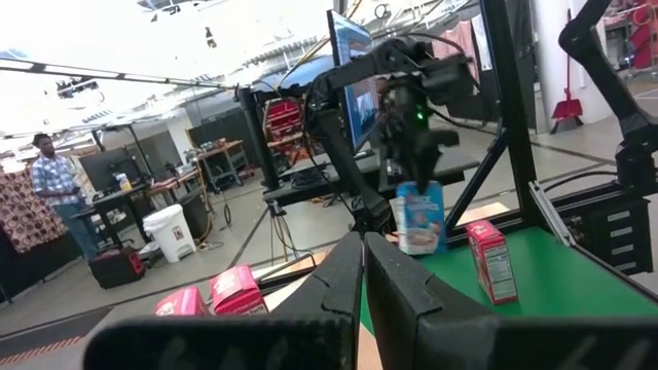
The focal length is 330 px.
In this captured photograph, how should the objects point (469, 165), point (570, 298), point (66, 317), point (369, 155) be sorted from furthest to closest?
point (66, 317), point (369, 155), point (469, 165), point (570, 298)

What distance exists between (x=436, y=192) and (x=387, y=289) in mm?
544

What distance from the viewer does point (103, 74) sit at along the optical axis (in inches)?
156.31

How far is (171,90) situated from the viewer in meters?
5.03

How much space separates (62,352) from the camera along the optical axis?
2.70 m

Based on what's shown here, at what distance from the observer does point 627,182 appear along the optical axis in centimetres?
71.4

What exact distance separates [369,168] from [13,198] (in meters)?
5.44

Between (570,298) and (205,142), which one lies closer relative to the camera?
(570,298)

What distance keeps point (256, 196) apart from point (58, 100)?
3.00 metres

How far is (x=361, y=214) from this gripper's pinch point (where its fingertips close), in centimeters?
64.3

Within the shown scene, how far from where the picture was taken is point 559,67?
3.76m

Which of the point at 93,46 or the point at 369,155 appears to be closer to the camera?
the point at 369,155

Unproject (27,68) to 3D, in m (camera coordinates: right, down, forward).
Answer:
(-3.044, -1.197, 3.297)

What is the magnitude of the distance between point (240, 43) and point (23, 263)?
166.31 inches

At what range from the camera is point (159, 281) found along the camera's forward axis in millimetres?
3532

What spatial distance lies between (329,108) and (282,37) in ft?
14.93

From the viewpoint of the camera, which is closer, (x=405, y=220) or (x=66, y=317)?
(x=405, y=220)

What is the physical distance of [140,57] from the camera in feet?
14.20

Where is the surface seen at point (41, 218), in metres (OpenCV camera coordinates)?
(-4.136, 0.431, 4.693)

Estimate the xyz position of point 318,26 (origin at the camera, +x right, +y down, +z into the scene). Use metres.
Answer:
(-0.199, -2.333, 4.779)

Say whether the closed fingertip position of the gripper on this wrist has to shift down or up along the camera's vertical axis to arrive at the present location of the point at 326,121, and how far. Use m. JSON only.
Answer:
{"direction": "up", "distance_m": 0.167}

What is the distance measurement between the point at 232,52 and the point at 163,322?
17.467 ft

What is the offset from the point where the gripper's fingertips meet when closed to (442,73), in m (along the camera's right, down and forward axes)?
(0.171, -0.207, 0.434)

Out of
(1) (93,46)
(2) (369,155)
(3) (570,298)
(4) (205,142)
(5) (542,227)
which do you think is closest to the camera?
(3) (570,298)

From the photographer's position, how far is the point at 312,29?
478.4 cm

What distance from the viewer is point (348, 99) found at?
103.0 cm

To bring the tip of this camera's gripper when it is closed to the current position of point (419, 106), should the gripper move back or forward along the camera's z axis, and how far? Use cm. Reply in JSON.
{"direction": "forward", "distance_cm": 46.2}
